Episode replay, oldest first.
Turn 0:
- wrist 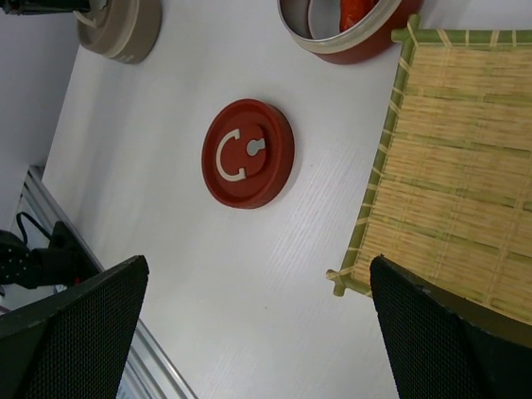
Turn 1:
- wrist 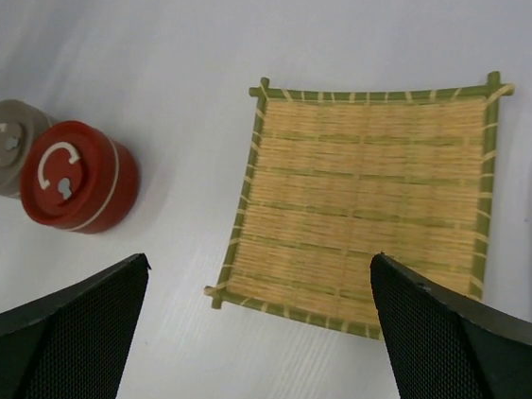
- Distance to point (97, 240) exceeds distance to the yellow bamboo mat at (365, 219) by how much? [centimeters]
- 10.9 cm.
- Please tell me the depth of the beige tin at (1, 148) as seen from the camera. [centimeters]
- 43.3 cm.
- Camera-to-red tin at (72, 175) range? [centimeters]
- 37.7 cm.
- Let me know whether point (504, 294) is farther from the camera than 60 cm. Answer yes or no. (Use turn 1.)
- No.
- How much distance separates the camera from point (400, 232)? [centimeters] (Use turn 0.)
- 29.1 cm.
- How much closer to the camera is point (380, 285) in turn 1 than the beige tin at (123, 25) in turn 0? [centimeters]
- 35.7 cm.
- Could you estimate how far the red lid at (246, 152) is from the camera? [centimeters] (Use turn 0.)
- 38.8 cm.
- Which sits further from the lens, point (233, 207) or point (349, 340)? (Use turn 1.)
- Point (233, 207).
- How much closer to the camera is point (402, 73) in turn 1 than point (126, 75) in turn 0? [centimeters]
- 23.8 cm.
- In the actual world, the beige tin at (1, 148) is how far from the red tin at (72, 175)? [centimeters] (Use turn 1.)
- 13.1 cm.
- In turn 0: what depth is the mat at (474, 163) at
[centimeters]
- 26.6 cm.
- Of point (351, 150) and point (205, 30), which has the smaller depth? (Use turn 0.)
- Point (351, 150).
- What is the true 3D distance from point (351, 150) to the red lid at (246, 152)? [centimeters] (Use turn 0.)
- 11.0 cm.
